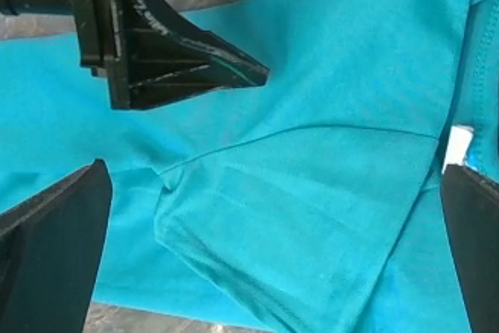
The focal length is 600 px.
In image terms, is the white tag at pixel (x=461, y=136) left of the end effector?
no
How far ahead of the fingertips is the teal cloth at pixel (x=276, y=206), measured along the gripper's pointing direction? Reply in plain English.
The along-axis distance from the fingertips to the teal cloth works out to 3.8 inches.
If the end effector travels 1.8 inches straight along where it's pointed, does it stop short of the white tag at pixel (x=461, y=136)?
yes
